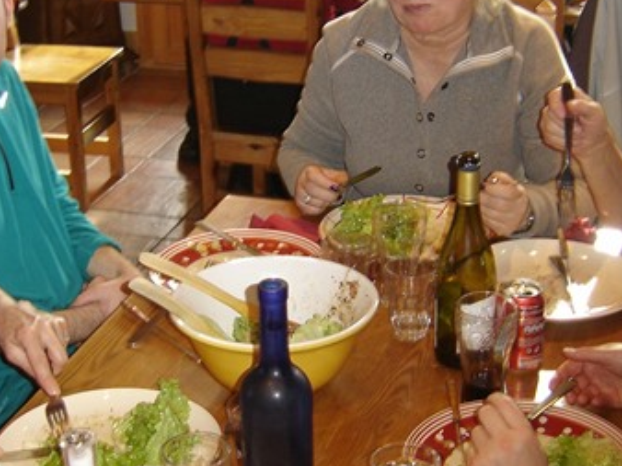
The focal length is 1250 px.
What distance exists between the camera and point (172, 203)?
471 centimetres

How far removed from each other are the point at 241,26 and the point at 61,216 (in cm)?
139

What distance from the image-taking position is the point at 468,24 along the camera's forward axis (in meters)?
2.51

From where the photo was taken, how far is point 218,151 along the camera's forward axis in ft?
13.3

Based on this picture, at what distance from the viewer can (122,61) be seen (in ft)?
20.2

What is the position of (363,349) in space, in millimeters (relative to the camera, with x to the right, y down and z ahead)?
(81, 179, 1941)

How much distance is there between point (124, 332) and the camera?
201 cm

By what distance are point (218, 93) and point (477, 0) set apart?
5.84ft

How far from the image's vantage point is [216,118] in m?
4.12

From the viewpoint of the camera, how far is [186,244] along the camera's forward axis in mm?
2236

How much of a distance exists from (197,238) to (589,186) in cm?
75

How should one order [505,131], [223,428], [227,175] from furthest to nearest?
[227,175] > [505,131] > [223,428]

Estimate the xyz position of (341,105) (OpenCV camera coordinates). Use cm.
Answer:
(6, -26, 257)

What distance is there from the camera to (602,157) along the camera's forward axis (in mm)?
2323

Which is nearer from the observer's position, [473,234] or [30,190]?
[473,234]

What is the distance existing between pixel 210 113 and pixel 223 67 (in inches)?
9.4

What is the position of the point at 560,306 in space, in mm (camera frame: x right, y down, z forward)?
(403, 119, 2030)

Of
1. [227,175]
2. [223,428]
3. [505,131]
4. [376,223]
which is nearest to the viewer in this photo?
[223,428]

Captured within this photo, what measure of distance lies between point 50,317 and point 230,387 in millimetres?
374

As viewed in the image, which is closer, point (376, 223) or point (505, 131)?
point (376, 223)

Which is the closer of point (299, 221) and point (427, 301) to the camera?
point (427, 301)

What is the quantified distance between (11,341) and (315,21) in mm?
1937

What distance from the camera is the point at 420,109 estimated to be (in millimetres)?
2507
